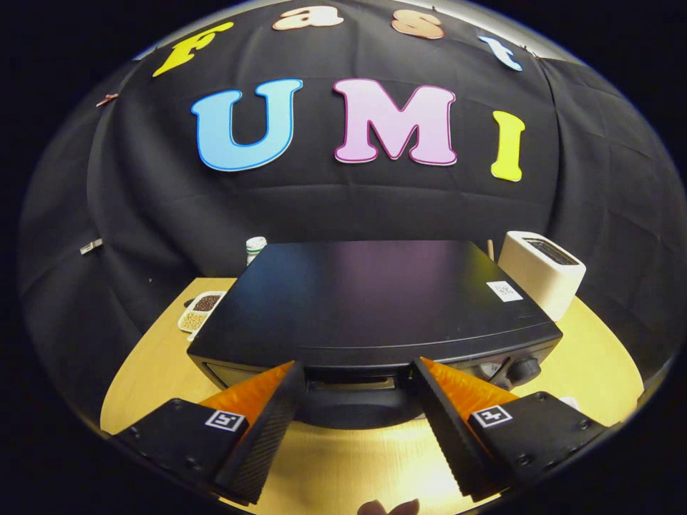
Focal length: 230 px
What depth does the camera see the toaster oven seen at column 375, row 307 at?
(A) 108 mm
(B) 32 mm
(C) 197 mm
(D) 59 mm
C

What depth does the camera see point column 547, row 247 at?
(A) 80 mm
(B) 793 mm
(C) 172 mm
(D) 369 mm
D

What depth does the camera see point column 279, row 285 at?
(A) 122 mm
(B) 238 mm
B

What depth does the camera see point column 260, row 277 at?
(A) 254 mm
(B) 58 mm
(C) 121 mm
A

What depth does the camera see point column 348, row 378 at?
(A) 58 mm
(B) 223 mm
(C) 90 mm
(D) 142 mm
D

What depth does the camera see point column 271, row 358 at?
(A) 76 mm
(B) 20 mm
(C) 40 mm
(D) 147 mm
D

